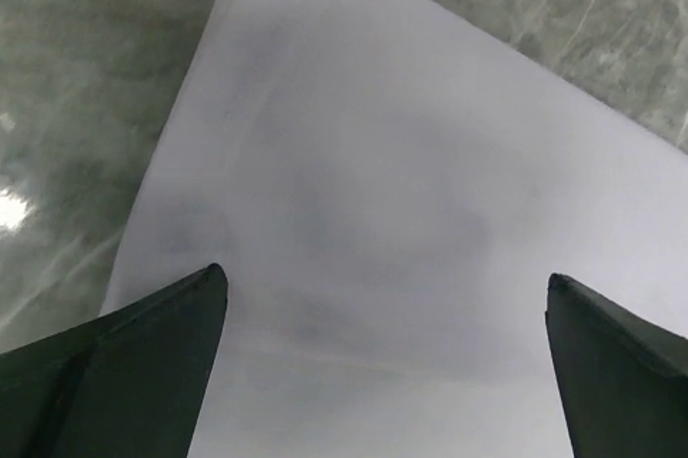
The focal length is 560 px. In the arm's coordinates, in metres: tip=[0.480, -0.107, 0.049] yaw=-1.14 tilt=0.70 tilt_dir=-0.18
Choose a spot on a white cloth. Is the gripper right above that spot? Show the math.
White cloth: at (387, 177)
Spot straight below the gripper: (346, 246)
Offset right in the image ≈ 0.013 m
Offset up in the image ≈ 0.021 m
Image right, in the arm's axes = (cos(yaw), sin(yaw)) = (cos(-1.14), sin(-1.14)) = (0.418, -0.909)
Image up, in the arm's axes = (-sin(yaw), cos(yaw)) = (0.909, 0.418)
Move = offset right * image right + offset up * image up = 0.013 * (0.418, -0.909) + 0.021 * (0.909, 0.418) = (0.025, -0.003) m
New position = tip + move = (0.480, -0.107) + (0.025, -0.003) = (0.505, -0.110) m
Length of the move = sqrt(0.025^2 + (-0.003)^2) = 0.025 m
Lined up (within 0.02 m)? 0.025 >= 0.02, so no
